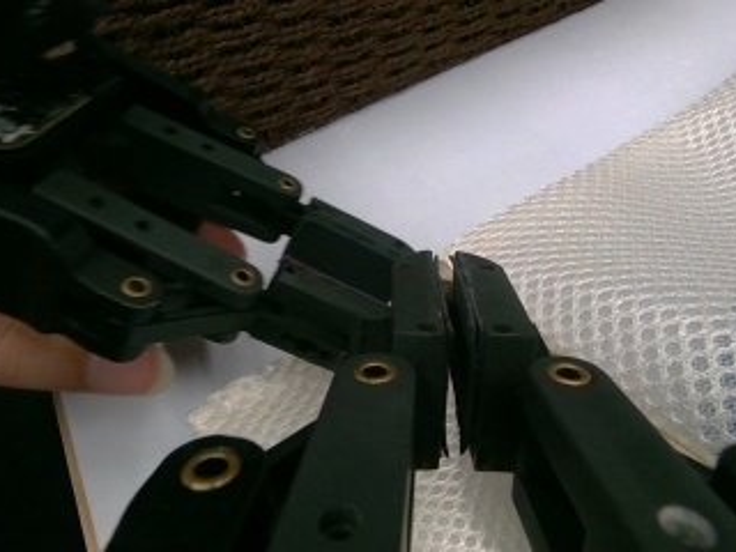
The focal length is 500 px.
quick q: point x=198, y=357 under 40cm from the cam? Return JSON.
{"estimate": true}

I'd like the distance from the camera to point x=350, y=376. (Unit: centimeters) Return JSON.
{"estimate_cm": 7.1}

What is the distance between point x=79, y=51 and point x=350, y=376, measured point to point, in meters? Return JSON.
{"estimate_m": 0.120}

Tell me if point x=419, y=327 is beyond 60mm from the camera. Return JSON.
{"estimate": true}

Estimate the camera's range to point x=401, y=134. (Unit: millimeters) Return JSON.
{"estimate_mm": 256}

